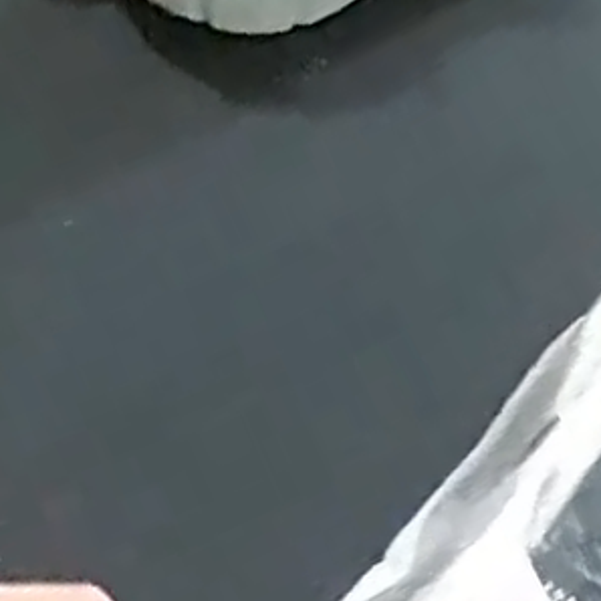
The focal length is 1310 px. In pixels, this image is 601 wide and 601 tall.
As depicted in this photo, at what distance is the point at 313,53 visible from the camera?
0.506 m

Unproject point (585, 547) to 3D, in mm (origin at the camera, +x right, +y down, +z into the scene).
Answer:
(53, 46, 244)

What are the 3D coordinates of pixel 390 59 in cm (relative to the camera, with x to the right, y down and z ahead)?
(3.5, -9.5, 51.5)

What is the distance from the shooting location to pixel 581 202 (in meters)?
0.572

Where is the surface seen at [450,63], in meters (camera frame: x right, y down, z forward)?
(0.059, -0.093, 0.508)

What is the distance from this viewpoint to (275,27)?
47.9 cm

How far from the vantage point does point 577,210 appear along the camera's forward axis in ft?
1.914

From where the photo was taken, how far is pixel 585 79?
532 mm

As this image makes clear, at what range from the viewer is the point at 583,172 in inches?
21.80

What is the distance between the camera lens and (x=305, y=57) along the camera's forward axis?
0.507 m

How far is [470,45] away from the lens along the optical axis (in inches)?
20.02

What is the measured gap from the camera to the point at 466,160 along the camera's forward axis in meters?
0.566
